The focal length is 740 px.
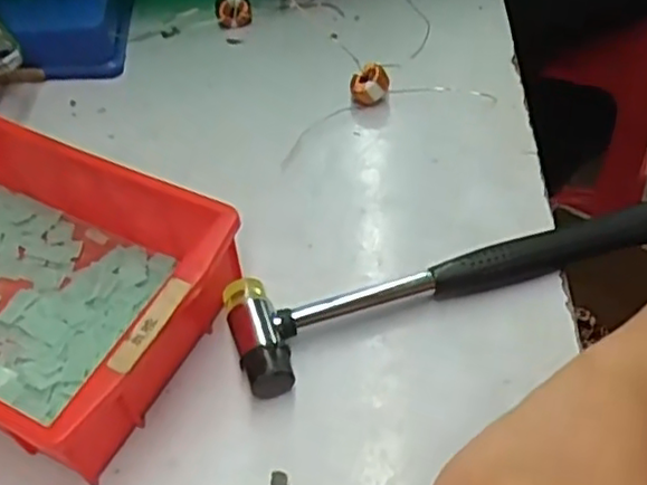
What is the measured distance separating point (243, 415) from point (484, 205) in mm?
188

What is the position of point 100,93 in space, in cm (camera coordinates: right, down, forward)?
(-15.2, -10.2, 51.3)

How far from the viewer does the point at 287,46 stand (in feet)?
1.77

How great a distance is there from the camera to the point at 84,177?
0.39 meters

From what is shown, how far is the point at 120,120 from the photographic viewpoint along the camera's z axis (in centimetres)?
49.9

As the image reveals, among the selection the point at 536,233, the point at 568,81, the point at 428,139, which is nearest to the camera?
the point at 536,233

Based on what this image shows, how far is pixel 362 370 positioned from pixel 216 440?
3.06 inches

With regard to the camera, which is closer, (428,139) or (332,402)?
(332,402)

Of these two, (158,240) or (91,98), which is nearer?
(158,240)

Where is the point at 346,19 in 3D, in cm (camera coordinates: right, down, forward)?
(1.8, -16.6, 55.0)

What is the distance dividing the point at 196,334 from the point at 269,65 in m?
0.24

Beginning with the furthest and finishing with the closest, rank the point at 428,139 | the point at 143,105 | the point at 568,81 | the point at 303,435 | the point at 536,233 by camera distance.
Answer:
the point at 568,81
the point at 143,105
the point at 428,139
the point at 536,233
the point at 303,435

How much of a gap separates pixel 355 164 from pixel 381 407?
15.8cm

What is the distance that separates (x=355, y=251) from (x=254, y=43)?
0.21 meters

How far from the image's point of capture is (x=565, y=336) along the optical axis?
1.221 feet

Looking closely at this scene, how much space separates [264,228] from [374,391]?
0.422 ft

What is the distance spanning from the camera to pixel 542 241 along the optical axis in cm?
38.9

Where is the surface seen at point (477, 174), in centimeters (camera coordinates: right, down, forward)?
(9.4, -4.1, 44.5)

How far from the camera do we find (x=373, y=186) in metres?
0.44

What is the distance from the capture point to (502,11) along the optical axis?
54.8 cm

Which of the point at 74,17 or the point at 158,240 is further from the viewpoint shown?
the point at 74,17

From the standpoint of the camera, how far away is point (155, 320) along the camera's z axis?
317mm

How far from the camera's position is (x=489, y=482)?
0.687 ft
